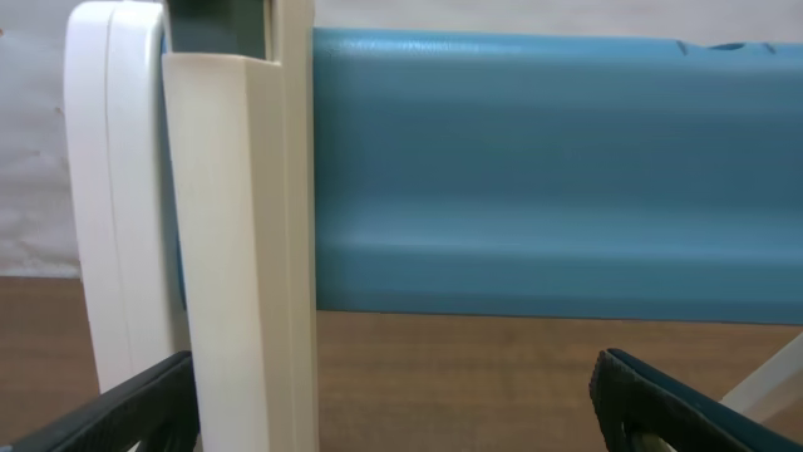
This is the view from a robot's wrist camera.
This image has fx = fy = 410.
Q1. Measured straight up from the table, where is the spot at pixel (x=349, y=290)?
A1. Its height is 21.6 cm.

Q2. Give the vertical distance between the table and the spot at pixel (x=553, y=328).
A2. Its height is 0.0 cm.

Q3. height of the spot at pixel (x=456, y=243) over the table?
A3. Its height is 22.9 cm.

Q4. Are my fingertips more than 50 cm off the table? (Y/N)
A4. N

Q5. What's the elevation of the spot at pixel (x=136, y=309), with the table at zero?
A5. Its height is 21.4 cm.

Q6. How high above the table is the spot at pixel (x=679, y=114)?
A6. It's 26.5 cm up.

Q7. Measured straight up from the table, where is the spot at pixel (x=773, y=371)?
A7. It's 12.6 cm up.

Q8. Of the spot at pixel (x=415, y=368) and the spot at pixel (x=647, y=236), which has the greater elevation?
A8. It's the spot at pixel (x=647, y=236).

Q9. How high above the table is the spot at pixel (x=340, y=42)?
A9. Its height is 27.8 cm.

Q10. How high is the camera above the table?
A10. It's 28.6 cm up.

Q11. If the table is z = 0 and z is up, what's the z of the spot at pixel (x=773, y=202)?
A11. Its height is 24.2 cm.

